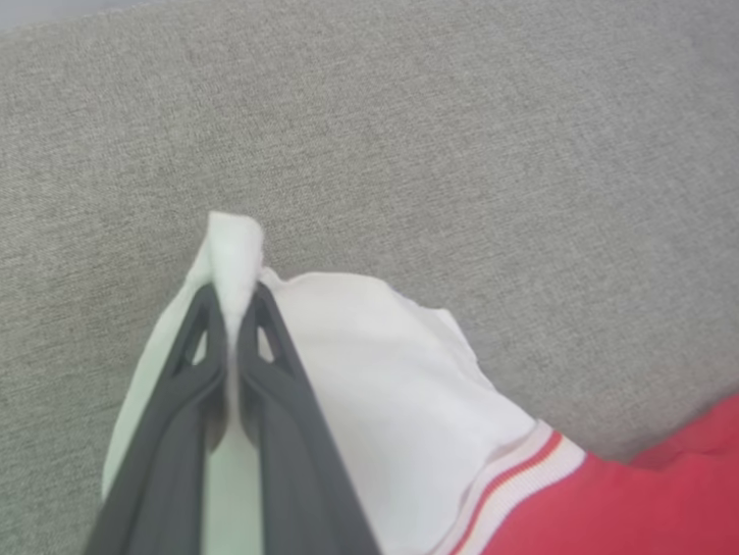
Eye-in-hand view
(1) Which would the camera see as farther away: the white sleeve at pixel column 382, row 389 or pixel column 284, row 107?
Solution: Looks like pixel column 284, row 107.
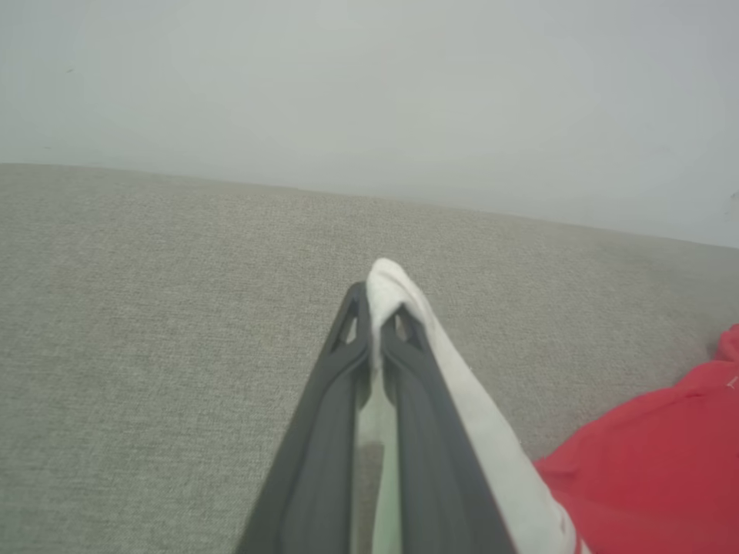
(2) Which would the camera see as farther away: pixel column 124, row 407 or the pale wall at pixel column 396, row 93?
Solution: Looks like the pale wall at pixel column 396, row 93.
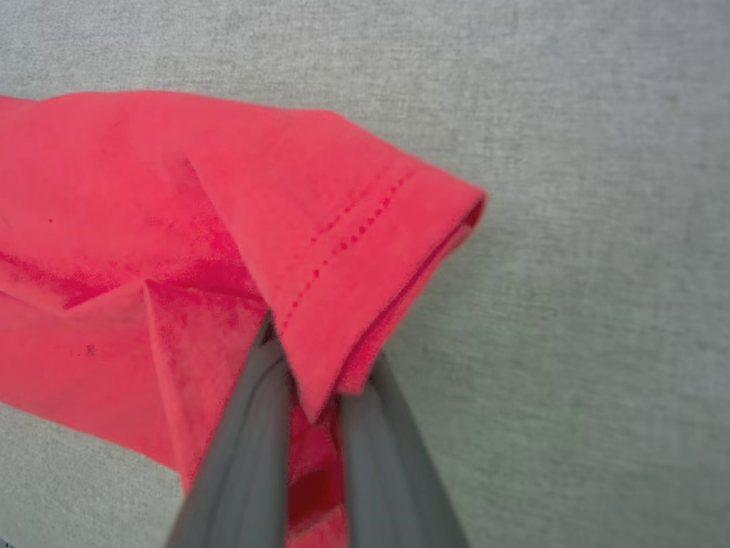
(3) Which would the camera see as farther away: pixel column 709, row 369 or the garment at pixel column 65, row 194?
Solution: Looks like the garment at pixel column 65, row 194.
